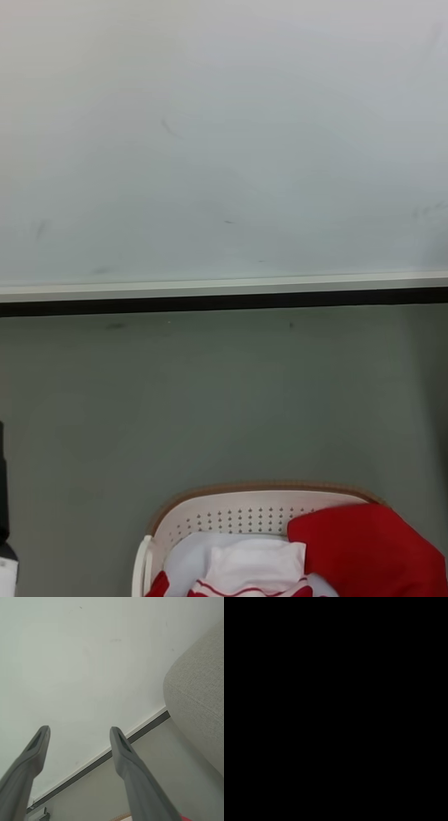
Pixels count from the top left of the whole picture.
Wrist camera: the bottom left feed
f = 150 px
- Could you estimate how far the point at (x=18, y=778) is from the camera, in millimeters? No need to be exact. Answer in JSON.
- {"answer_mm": 61}
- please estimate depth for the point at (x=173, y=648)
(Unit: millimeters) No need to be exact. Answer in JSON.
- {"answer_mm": 636}
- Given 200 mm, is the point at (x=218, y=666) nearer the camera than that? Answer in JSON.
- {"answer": false}
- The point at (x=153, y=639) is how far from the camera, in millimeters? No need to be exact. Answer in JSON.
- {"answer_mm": 608}
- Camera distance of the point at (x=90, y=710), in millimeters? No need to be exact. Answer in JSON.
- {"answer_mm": 693}
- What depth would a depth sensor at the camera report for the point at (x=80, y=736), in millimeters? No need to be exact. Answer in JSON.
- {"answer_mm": 748}
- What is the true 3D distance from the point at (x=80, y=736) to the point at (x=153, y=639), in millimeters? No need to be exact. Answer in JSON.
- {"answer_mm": 515}
